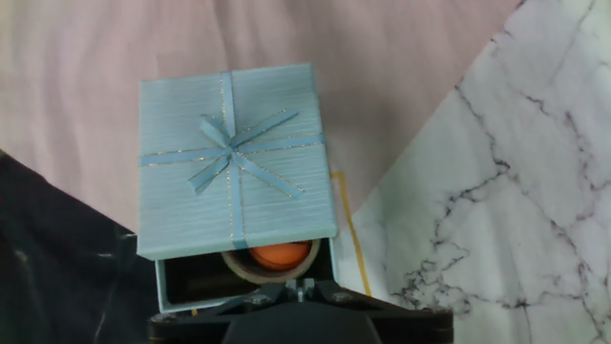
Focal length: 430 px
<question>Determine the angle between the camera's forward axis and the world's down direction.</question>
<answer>3 degrees</answer>
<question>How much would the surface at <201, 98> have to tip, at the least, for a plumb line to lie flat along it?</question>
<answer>76 degrees</answer>
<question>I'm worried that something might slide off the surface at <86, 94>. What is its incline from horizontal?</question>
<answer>1 degree</answer>
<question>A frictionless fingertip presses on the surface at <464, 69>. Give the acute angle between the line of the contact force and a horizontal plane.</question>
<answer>90 degrees</answer>
